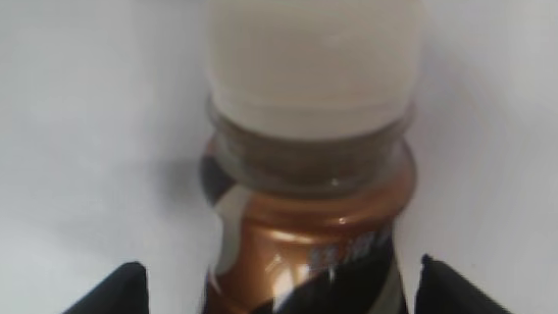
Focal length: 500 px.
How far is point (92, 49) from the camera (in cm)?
10.5
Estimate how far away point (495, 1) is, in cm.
10.1
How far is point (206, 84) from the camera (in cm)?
11.0
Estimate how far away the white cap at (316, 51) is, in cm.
10.7
